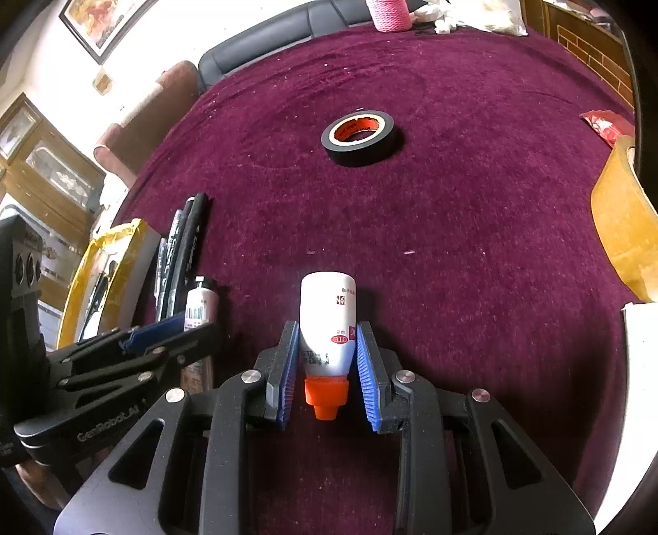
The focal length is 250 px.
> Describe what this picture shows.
A black gripper with blue pads is closing around a small white bottle with an orange cap on a dark purple cloth, with a roll of black tape, some pens and other items around it.
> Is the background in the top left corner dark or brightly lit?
Brightly lit
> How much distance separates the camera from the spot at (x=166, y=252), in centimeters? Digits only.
22.3
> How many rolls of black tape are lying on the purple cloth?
There is one roll of black tape on the cloth.
